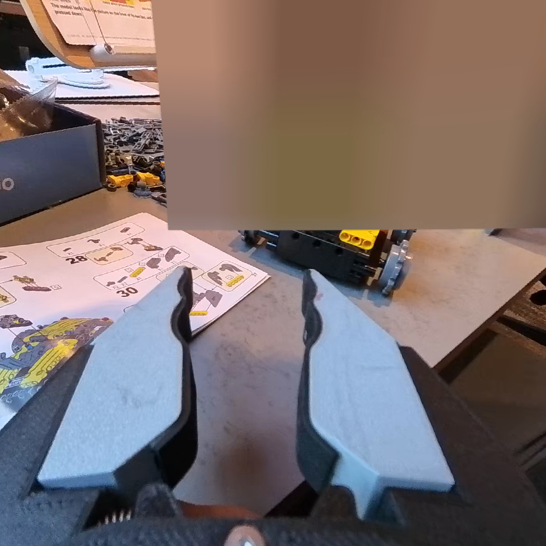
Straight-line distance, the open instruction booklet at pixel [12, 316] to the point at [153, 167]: 24 cm.
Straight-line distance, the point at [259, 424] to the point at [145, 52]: 58 cm.
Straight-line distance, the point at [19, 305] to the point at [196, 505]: 13 cm.
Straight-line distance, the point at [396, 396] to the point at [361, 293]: 19 cm.
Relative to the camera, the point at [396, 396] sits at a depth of 8 cm.
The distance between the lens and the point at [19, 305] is 16 cm.
